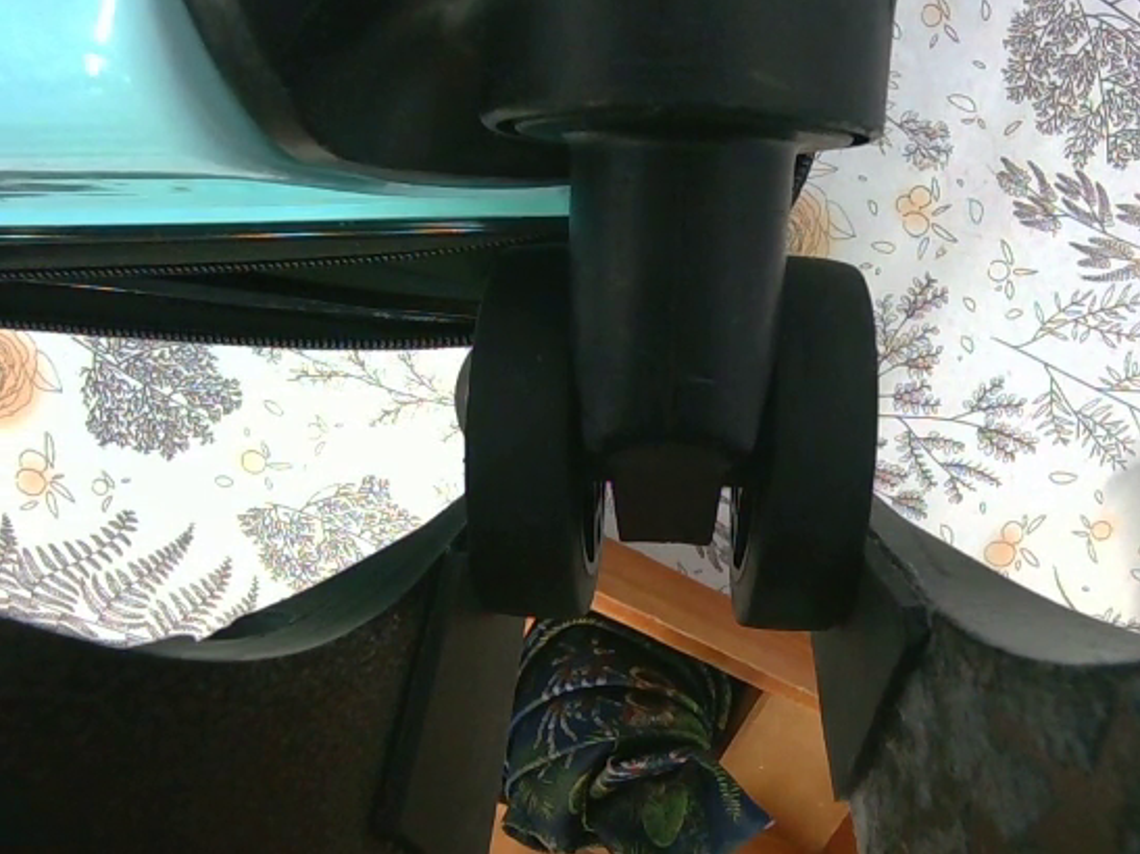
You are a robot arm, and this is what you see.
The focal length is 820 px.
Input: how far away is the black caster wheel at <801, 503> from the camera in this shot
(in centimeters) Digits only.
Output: 10
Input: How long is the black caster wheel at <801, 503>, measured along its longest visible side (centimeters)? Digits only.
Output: 5
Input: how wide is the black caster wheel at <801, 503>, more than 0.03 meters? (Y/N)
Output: N
